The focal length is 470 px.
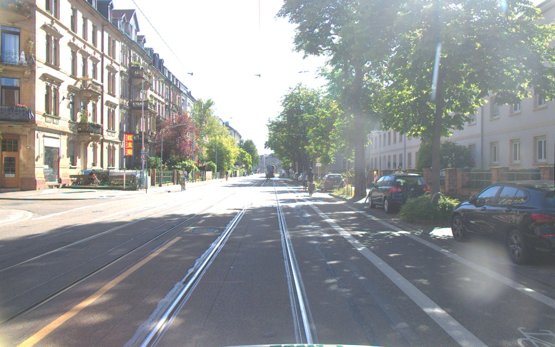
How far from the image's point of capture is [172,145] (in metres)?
60.2

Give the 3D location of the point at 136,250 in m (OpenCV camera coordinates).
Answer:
(-2.80, 1.45, 8.94)

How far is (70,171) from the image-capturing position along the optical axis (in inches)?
1527

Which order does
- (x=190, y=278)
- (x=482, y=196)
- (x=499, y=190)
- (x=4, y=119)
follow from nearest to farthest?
(x=190, y=278)
(x=499, y=190)
(x=482, y=196)
(x=4, y=119)

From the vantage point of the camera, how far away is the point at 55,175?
36.3 metres

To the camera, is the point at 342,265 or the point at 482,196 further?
the point at 482,196

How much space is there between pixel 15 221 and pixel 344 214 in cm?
1115

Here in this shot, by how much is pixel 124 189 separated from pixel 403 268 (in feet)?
106

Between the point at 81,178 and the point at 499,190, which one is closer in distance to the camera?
the point at 499,190

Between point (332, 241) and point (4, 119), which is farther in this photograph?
point (4, 119)

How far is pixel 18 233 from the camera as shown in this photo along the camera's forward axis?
11576mm

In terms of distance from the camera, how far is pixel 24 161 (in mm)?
32415

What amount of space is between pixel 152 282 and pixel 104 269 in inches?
50.5

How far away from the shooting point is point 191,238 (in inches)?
410

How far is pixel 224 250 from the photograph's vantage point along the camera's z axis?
9.05 metres

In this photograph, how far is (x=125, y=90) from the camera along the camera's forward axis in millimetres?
53771

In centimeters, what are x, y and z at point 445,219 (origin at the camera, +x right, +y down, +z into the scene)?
(507, 145, 1450)

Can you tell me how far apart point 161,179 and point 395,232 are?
3543 cm

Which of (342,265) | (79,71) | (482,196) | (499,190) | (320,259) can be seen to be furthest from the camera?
(79,71)

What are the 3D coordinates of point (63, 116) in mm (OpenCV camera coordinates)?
(-17374, -4101, 37140)

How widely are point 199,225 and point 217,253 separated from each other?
4.23m

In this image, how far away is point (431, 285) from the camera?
6.46m

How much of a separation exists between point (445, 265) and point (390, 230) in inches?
185
